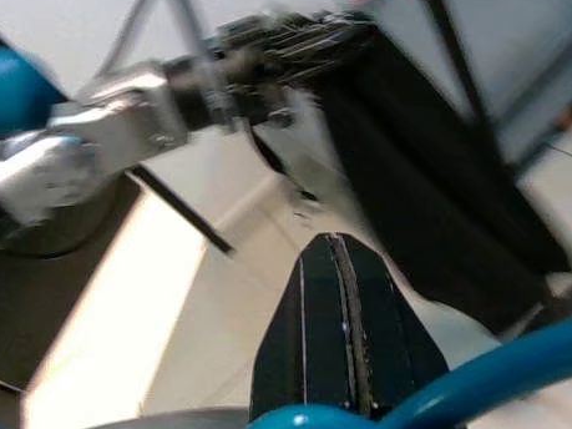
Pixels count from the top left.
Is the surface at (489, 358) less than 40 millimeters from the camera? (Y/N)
N.
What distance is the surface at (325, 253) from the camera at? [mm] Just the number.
97
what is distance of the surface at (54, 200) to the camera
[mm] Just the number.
286
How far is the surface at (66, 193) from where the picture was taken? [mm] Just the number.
287
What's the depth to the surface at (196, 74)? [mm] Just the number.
282
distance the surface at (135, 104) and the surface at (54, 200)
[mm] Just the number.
72
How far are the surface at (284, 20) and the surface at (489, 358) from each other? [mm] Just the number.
262
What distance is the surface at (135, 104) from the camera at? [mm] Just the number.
281
